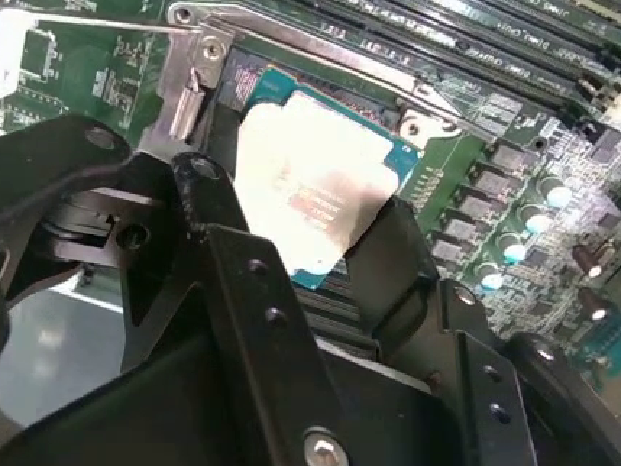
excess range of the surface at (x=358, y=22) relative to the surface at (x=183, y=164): 65 millimetres
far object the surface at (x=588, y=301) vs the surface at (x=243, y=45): The surface at (x=588, y=301)
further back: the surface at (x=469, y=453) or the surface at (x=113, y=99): The surface at (x=113, y=99)
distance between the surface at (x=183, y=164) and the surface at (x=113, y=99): 96 millimetres
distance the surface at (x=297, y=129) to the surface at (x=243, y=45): 56 millimetres
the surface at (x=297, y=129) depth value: 137 millimetres
